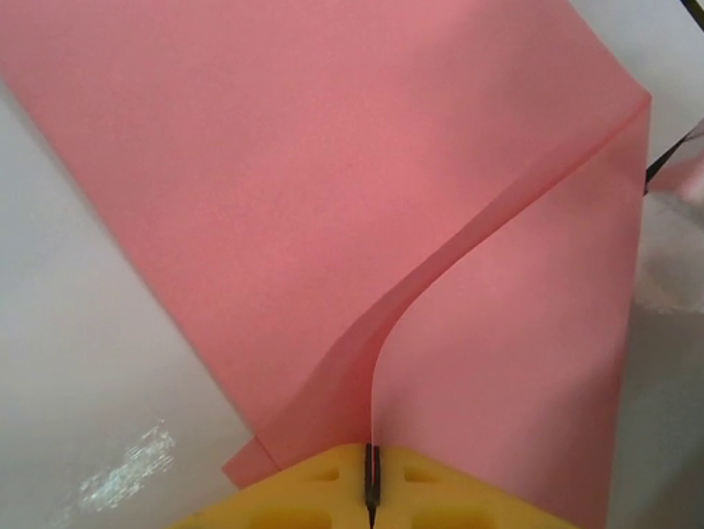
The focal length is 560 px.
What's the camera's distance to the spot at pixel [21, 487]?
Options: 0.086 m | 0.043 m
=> 0.086 m
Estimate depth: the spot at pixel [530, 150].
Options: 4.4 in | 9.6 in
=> 4.4 in
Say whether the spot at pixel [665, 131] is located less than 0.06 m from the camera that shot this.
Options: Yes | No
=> No
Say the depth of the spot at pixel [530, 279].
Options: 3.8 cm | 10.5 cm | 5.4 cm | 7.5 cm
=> 10.5 cm
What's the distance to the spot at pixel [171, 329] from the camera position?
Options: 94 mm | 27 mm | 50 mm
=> 94 mm
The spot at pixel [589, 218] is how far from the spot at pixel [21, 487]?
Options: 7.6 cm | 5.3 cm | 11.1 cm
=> 11.1 cm
